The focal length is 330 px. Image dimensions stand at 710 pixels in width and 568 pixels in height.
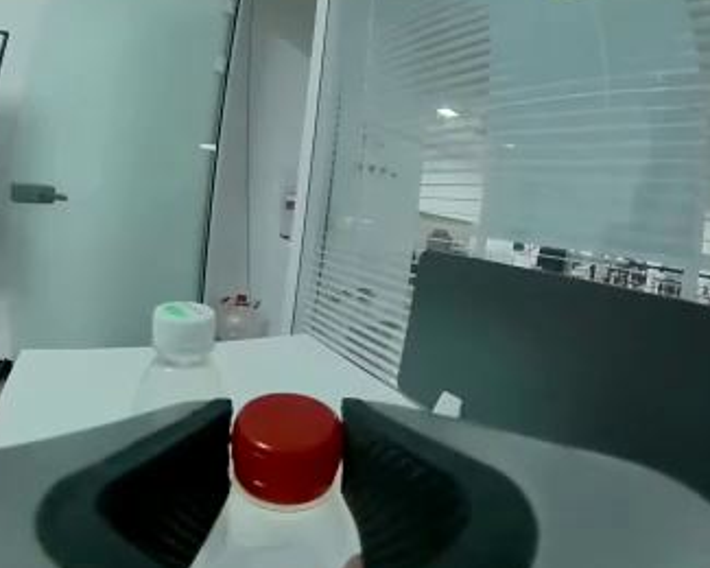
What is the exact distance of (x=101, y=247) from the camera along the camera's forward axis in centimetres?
117.5

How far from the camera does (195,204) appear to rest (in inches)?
57.12

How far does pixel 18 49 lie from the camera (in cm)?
69.5

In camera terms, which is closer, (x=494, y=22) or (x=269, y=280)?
(x=494, y=22)

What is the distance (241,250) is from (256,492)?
192.9 cm

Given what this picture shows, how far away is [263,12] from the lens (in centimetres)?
164.0

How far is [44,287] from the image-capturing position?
3.388 ft

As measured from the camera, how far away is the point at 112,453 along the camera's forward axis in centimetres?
5.7

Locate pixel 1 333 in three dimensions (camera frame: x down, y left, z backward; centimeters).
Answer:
(28.3, 150.7, -93.9)

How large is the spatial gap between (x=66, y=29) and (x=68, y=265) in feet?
3.519

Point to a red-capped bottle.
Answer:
(276,564)

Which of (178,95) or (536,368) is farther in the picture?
(178,95)

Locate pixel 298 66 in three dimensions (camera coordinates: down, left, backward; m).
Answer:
(-1.461, 0.334, -1.905)

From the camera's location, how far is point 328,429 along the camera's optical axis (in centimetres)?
11.0

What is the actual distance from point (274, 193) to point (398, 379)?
1694mm

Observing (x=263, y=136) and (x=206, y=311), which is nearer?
(x=206, y=311)

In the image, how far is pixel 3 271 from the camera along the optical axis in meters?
0.898

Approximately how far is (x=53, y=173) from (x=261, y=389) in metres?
1.325
